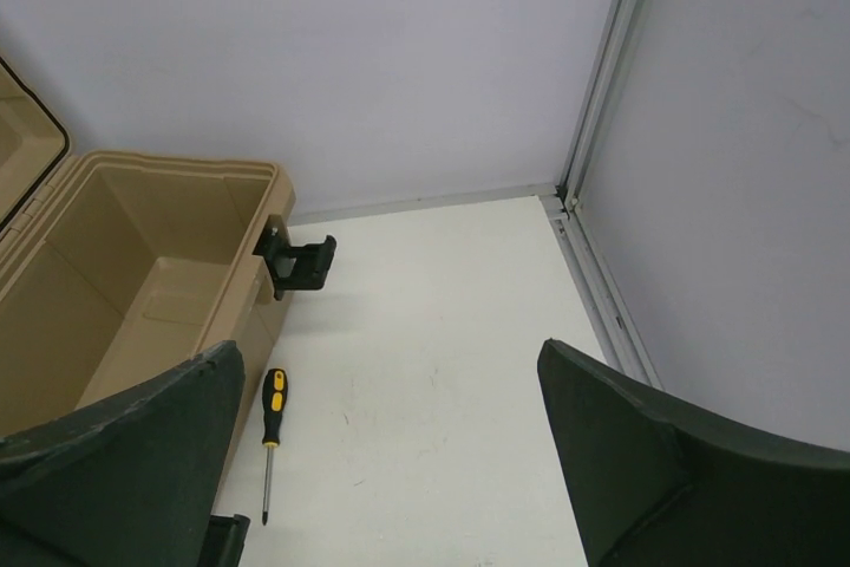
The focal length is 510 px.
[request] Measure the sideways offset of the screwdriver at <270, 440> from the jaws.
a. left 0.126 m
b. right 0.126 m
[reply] a. left 0.126 m
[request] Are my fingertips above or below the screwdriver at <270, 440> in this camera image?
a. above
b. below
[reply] a. above
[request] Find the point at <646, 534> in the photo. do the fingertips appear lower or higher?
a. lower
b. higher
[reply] b. higher
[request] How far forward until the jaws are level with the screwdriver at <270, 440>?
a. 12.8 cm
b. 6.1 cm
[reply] a. 12.8 cm
